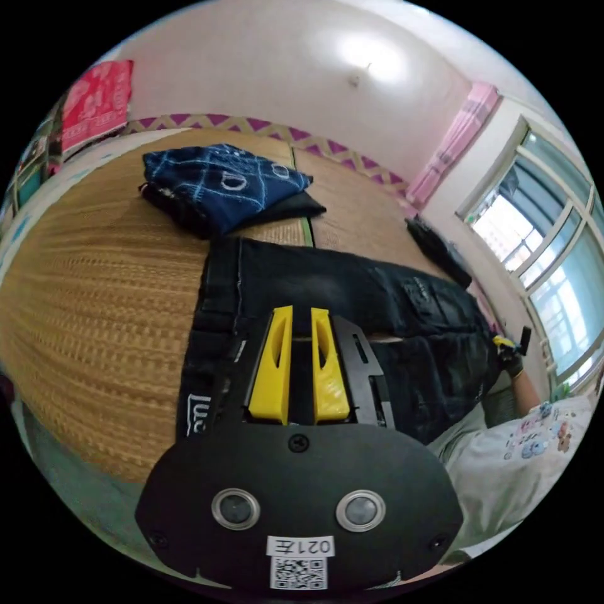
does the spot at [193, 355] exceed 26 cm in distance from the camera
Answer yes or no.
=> no
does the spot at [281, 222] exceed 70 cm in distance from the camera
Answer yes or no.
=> no
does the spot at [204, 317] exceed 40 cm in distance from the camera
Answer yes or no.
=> no
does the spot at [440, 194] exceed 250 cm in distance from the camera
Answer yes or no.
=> no
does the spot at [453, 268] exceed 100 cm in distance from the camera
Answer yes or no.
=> no
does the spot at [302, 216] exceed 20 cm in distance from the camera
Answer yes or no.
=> yes
